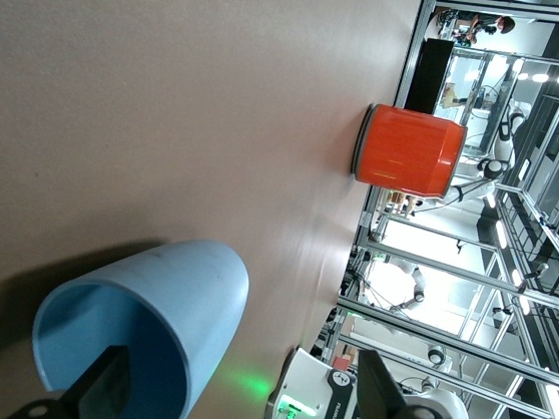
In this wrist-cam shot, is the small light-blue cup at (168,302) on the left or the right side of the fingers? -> left
